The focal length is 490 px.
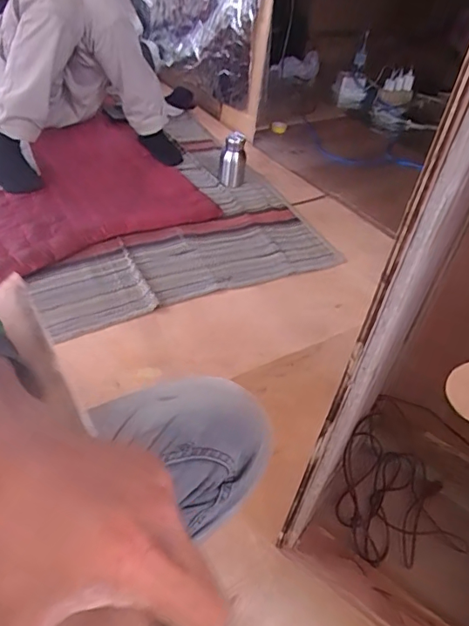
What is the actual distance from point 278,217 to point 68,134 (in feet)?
2.22

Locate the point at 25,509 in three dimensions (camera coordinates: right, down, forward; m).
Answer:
(-0.089, 0.084, 0.209)

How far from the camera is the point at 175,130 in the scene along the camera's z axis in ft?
5.38

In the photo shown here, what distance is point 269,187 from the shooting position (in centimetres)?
138.8

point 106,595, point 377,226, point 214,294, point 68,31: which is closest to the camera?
point 106,595

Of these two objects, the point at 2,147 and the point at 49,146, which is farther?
the point at 49,146

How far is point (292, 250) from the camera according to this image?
1.14 m

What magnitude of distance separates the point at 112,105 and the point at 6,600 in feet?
6.11

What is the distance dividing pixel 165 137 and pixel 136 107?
194mm

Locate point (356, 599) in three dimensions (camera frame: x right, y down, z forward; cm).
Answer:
(14.5, 33.8, 57.6)

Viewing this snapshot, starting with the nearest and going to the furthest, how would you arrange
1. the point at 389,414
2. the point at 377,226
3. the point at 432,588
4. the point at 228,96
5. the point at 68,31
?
the point at 432,588 → the point at 389,414 → the point at 68,31 → the point at 377,226 → the point at 228,96

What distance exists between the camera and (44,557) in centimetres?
20.4

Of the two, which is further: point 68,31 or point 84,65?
point 84,65

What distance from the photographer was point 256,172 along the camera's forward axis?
1.45 m

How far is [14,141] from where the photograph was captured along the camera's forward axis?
47.60 inches

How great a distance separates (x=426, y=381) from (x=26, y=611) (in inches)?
22.36

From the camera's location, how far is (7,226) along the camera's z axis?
1.09m

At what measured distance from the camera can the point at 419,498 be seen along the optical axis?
2.205ft

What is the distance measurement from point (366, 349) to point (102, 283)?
2.342 ft

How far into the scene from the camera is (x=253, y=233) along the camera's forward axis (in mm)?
1181

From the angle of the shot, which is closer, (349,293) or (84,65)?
(349,293)

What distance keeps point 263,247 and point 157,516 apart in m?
0.96

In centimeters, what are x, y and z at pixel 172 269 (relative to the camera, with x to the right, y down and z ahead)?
(-13.3, -9.2, 103.8)
